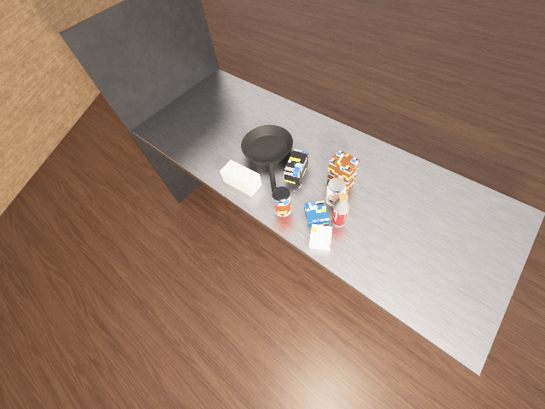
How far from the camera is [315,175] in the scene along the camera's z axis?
1.207m

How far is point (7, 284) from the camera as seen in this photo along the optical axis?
1.852 meters

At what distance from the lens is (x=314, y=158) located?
125.9cm

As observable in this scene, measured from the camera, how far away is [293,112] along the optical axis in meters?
1.440

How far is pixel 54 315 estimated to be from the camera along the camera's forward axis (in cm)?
170.6

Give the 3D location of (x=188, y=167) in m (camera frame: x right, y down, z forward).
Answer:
(-0.392, -0.173, 1.303)

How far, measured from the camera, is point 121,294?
1.737 metres

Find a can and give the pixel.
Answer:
[282, 201]

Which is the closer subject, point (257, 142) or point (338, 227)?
point (338, 227)

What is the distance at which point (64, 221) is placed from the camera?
6.832ft

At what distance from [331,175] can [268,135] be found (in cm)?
43.0

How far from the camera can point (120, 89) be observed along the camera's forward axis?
133.7 centimetres

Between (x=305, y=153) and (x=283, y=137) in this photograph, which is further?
(x=283, y=137)

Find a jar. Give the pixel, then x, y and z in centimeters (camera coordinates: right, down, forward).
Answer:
(335, 190), at (22.9, -5.1, 102.0)

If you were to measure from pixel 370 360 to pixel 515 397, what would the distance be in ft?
2.112

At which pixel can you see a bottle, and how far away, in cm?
(341, 210), 96.1 cm

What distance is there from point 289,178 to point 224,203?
96.5 cm

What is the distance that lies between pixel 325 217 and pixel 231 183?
431mm

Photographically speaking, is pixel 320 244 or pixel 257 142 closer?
pixel 320 244

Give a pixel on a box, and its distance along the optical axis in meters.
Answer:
(241, 177), 1.142 meters

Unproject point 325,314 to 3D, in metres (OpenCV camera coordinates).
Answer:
(0.298, 0.617, 1.559)
